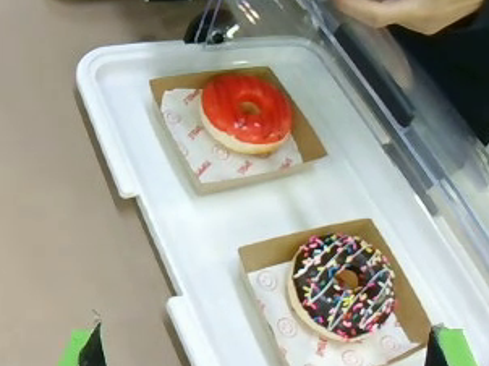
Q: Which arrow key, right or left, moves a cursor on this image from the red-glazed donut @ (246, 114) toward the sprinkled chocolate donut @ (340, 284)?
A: right
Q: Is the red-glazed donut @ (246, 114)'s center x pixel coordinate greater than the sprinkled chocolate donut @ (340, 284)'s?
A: no
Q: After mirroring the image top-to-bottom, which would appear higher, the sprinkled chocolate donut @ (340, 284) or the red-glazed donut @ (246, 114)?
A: the sprinkled chocolate donut
